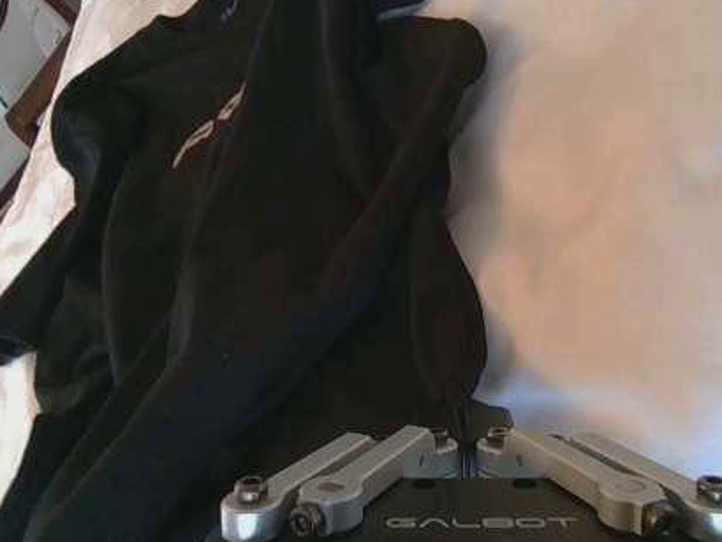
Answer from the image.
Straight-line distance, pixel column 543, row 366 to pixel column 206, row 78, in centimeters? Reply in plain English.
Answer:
Measured point to point, pixel column 543, row 366 and pixel column 206, row 78 are 45.4 centimeters apart.
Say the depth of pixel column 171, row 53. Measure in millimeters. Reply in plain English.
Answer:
From the viewpoint of this photo, pixel column 171, row 53 is 656 millimeters away.
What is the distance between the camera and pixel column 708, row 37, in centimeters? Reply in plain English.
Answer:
Pixel column 708, row 37 is at a depth of 21.5 centimeters.
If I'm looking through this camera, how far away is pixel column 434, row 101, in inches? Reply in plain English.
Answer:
From the lens, pixel column 434, row 101 is about 11.8 inches away.
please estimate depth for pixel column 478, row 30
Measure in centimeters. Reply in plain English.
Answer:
In camera coordinates, pixel column 478, row 30 has a depth of 30.6 centimeters.
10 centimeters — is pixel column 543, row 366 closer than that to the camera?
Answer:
No.
